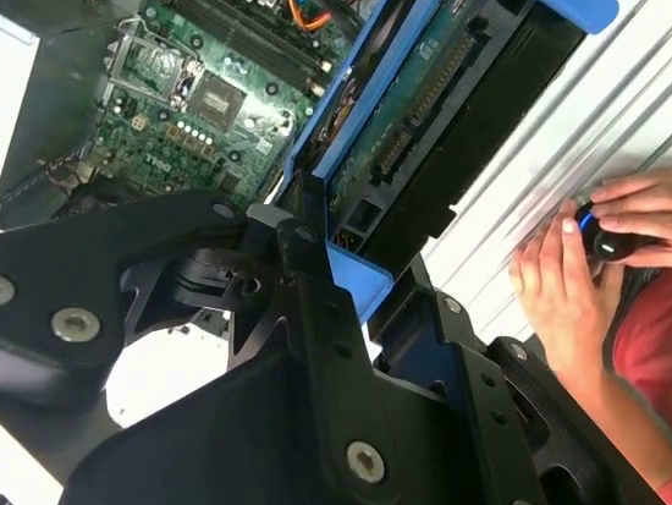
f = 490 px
what depth is the spot at x=578, y=433 at
Measure in cm. Roughly is fine. Leave out the unit.
Answer:
10
Estimate the camera's range to the spot at x=419, y=64. Measure in cm. Roughly is fine. Leave out the unit.
Answer:
12
Estimate depth: the spot at x=171, y=295. Measure in cm. Roughly is fine. Leave out the unit.
Answer:
10
quick check: the spot at x=14, y=50 or the spot at x=244, y=318 closer to cam?
Answer:
spot at x=244, y=318
Can you measure the spot at x=244, y=318 to the spot at x=578, y=433 (cm)? Roughly is fine. Leave out the unit.
Answer:
7
Determine the distance from the spot at x=354, y=220 to the spot at x=419, y=64. Measure in cm. Roughly is fine. Leave out the unit.
Answer:
4
At what distance from the camera does the spot at x=394, y=162 appear (cm)? Roughly is fine. Leave out the unit.
Answer:
12
